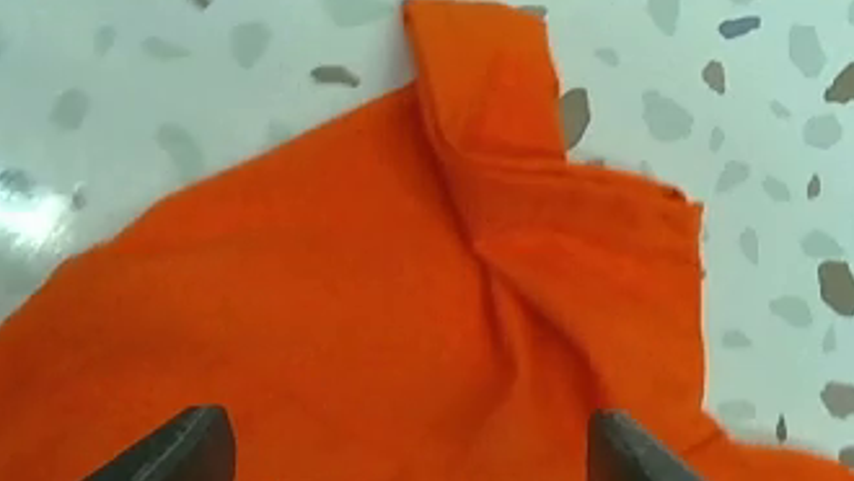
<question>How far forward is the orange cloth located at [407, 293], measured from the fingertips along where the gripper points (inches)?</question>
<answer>4.3</answer>
